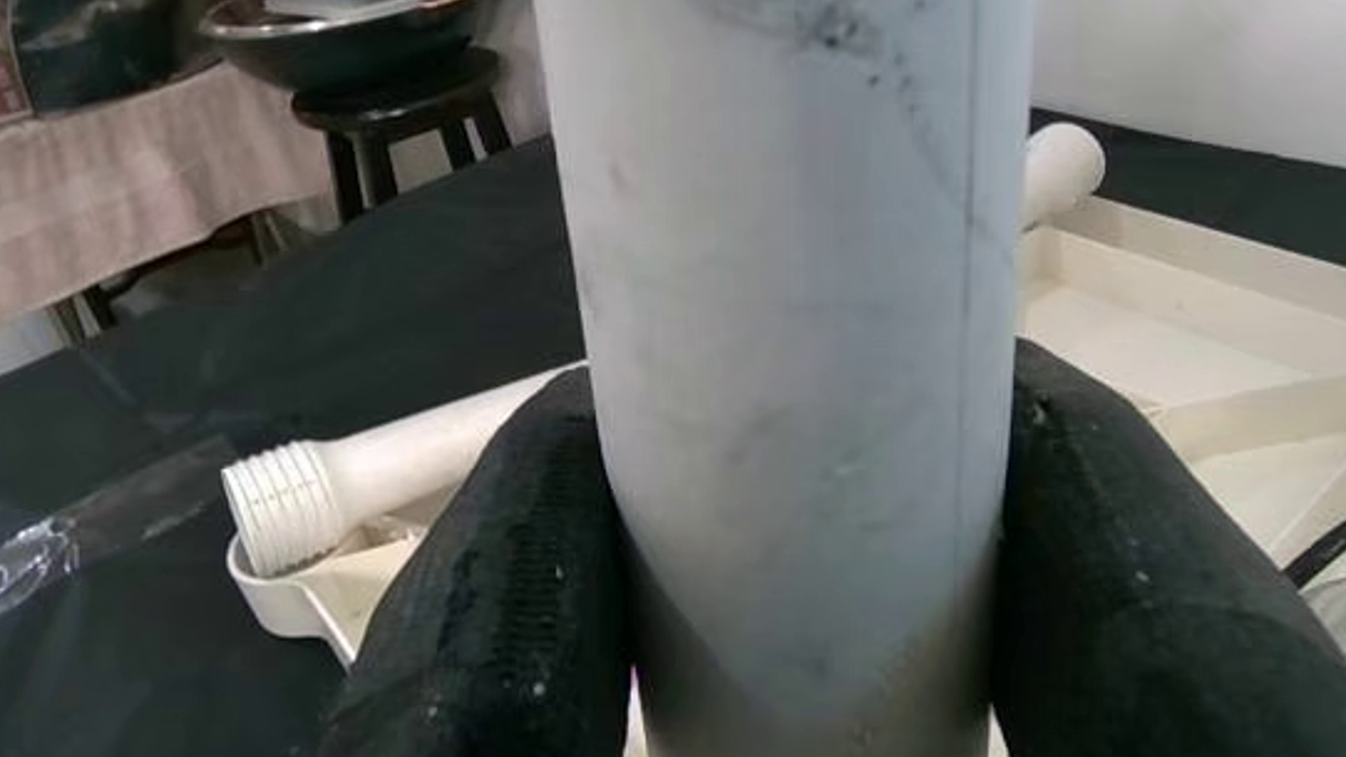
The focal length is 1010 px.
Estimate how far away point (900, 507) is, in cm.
6.5
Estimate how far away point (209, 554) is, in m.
0.440
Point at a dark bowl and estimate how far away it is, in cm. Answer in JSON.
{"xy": [294, 53], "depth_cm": 95.2}
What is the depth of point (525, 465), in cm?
7.3
